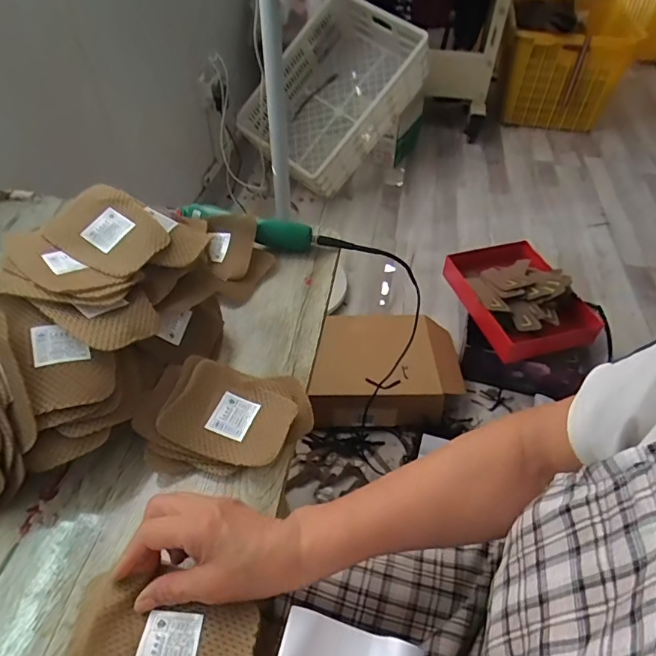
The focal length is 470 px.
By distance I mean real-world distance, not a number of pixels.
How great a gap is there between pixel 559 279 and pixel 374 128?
3.135ft

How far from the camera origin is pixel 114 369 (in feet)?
1.472

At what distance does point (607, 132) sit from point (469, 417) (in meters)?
2.070

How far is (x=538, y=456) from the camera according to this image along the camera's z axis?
0.351 meters

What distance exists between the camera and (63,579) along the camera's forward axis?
397mm

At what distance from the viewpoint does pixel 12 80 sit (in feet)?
5.242

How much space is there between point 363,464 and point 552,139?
1.819 meters

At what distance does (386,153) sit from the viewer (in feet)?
6.254

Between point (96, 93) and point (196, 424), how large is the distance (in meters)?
1.619

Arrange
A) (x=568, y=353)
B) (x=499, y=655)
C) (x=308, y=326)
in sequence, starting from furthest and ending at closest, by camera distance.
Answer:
(x=568, y=353)
(x=308, y=326)
(x=499, y=655)

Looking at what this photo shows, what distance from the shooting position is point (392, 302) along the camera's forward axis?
1.448 meters

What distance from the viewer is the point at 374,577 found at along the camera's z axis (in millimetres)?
409

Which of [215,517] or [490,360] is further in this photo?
[490,360]

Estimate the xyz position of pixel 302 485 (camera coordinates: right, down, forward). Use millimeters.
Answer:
(-55, 343, 1026)

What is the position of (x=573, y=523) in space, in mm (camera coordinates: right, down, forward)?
(131, 104, 251)

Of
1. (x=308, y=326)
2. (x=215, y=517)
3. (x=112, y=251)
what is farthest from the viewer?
(x=308, y=326)

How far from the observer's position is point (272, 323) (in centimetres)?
59.9

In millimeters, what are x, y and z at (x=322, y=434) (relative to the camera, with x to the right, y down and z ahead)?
(-13, 250, 1104)

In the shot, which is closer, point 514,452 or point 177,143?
point 514,452

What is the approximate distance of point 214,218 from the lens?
676mm

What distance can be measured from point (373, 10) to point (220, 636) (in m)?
2.095

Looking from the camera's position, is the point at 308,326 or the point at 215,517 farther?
the point at 308,326

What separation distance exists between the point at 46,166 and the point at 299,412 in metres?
1.767
